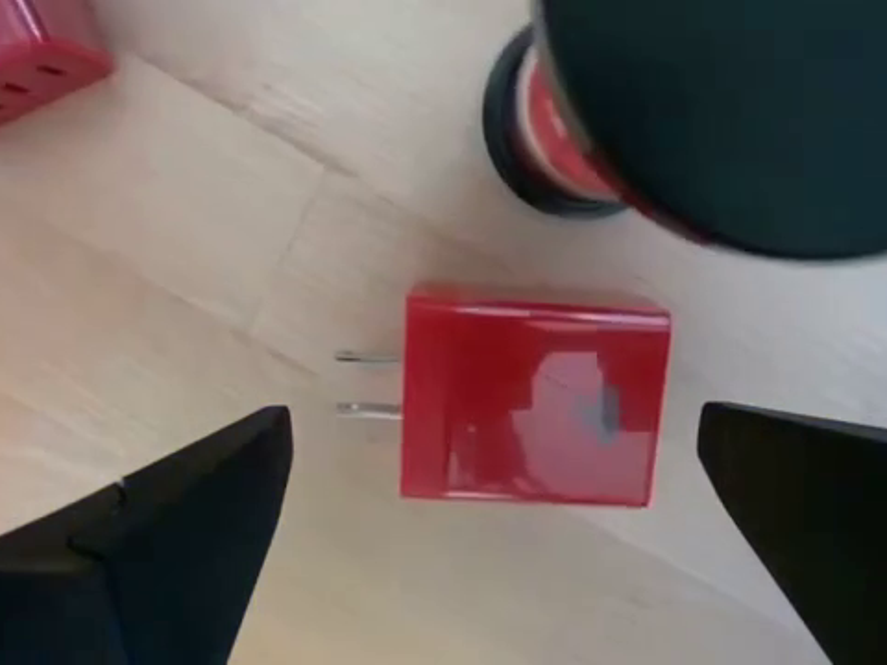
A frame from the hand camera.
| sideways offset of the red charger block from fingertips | right by 0.9cm |
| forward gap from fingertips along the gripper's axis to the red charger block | 1.9cm |
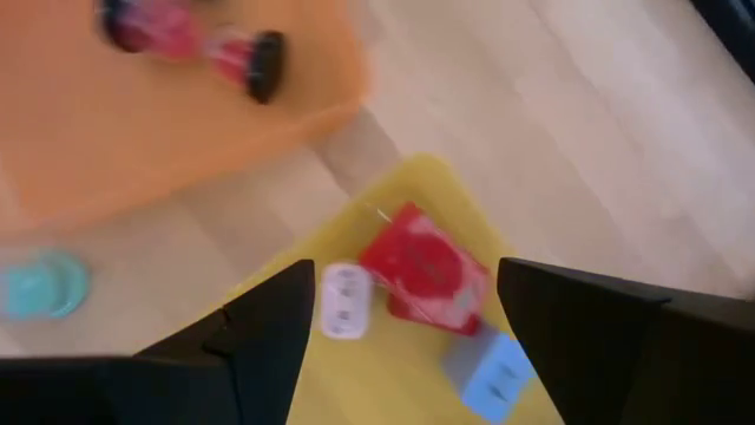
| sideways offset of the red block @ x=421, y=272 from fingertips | right by 1.5cm |
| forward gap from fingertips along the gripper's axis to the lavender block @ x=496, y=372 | 7.0cm |
